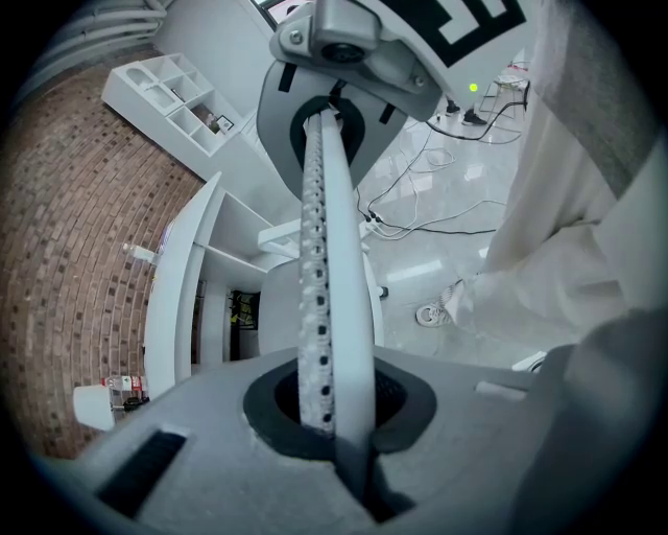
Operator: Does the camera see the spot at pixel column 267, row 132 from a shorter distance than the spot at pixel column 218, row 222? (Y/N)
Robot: Y
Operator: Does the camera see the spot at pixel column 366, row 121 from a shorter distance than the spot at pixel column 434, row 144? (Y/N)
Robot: Y
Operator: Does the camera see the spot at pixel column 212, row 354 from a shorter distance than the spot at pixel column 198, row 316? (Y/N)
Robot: Y
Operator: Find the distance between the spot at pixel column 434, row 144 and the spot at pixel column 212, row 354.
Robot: 2255 mm
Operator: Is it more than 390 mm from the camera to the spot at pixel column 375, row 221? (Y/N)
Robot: Y
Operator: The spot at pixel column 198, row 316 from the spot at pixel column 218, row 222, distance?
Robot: 700 mm
